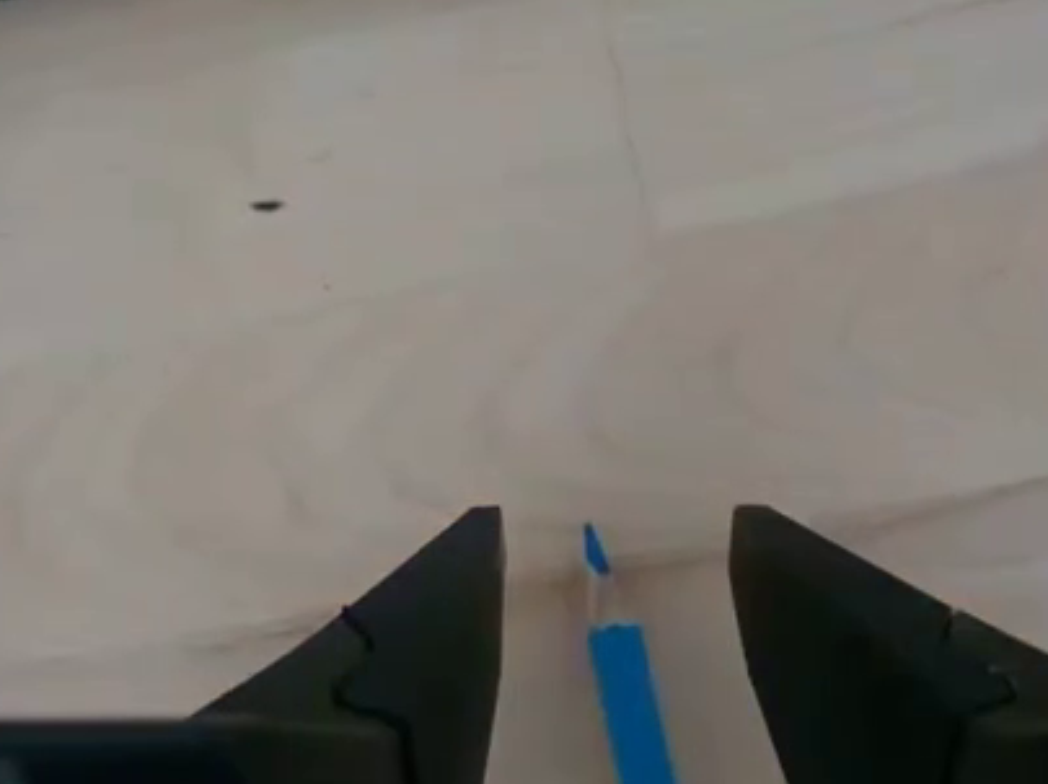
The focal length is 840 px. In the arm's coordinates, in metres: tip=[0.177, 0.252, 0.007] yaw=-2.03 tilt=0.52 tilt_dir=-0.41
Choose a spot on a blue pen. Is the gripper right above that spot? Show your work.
Blue pen: pixel (622, 707)
Spot straight below the gripper: (619, 549)
Gap right in the picture ≈ 0.000 m
Gap up in the picture ≈ -0.022 m
Picture right, in the arm's axes = (cos(yaw), sin(yaw)) = (cos(-2.03), sin(-2.03)) = (-0.443, -0.896)
Picture up, in the arm's axes = (-sin(yaw), cos(yaw)) = (0.896, -0.443)
Move = gap right * picture right + gap up * picture up = 0.000 * (-0.443, -0.896) + (-0.022) * (0.896, -0.443) = (-0.020, 0.010) m
Goal = tip + move = (0.177, 0.252) + (-0.020, 0.010) = (0.157, 0.262) m
Length of the move = sqrt((-0.020)^2 + 0.010^2) = 0.022 m
Lined up (within 0.02 m)? 0.022 >= 0.02, so no
